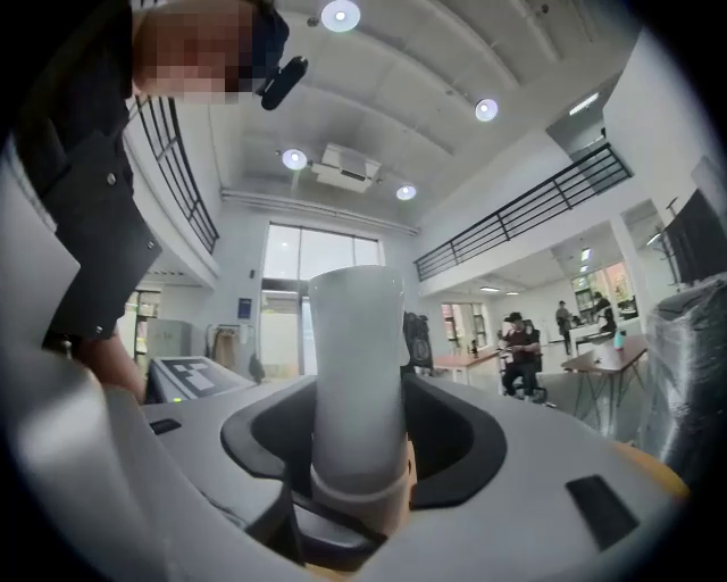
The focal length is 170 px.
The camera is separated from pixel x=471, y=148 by 447.5 cm.
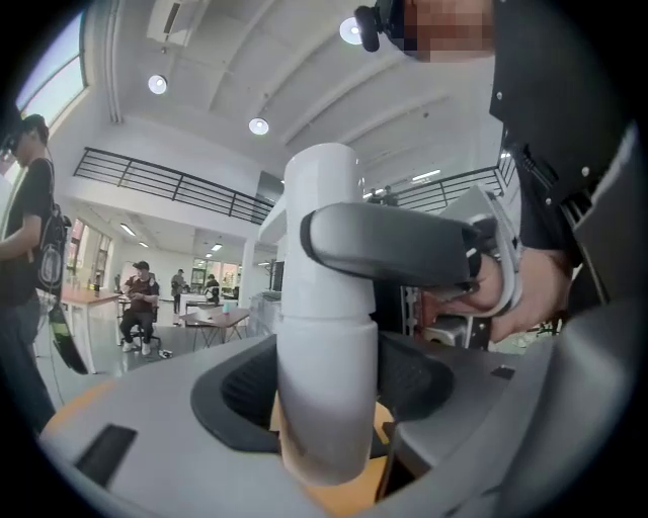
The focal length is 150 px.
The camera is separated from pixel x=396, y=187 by 810.6 cm.
